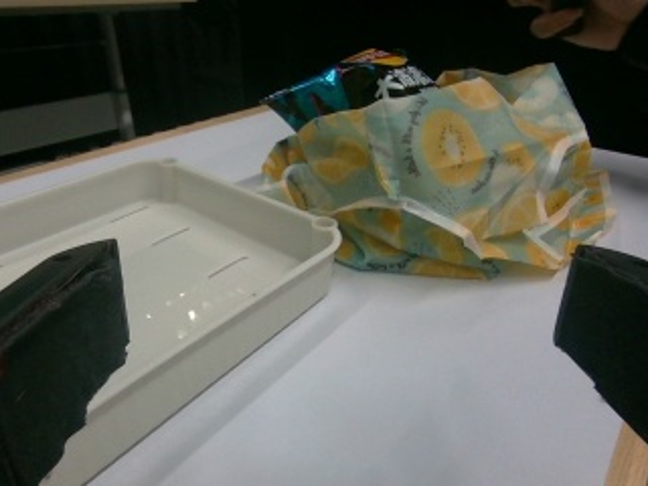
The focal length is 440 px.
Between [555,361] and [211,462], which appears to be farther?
[555,361]

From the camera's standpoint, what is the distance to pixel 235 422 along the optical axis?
196 millimetres

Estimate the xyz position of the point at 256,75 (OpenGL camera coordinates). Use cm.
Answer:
(-22.6, 55.3, -144.5)

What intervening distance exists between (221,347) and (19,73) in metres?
1.722

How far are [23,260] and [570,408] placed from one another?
340mm

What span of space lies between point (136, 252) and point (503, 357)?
9.68 inches

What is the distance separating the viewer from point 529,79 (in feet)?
1.134

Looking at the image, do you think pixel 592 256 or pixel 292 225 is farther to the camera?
pixel 292 225

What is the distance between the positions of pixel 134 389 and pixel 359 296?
0.492 feet

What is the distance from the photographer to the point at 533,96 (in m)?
0.339

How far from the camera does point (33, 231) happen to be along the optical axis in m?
0.300

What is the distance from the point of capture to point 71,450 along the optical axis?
15.3 centimetres

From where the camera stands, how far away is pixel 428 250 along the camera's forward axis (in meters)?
0.282

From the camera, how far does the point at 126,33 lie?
1700 mm

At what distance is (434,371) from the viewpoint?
9.04 inches

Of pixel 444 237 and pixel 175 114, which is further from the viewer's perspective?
pixel 175 114

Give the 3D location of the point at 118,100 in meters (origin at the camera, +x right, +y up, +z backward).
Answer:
(-0.824, 0.572, -1.712)

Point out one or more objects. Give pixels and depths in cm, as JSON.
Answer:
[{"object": "cloth bag", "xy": [468, 173], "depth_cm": 26.8}, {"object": "tray", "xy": [306, 233], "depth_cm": 28.8}]
